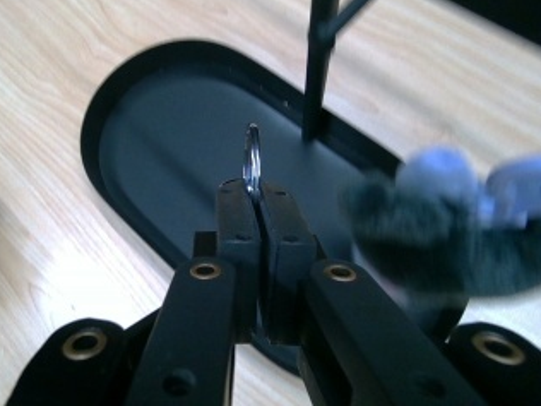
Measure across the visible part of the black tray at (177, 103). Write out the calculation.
Actual span ≈ 16.4 cm
Opposite edges: (166, 259), (286, 82)
Apparent span = √((286 − 166)² + (259 − 82)²) = 214 px
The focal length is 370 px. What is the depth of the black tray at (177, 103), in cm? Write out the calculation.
Depth = focal length × actual span ÷ apparent span = 370 × 16.4 ÷ 214 = 28.4 cm
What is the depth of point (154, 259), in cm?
28.2
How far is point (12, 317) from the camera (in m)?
0.29
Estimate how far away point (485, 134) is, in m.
0.27
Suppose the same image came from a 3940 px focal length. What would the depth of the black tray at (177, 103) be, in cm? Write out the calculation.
Depth = focal length × actual span ÷ apparent span = 3940 × 16.4 ÷ 214 = 301.9 cm
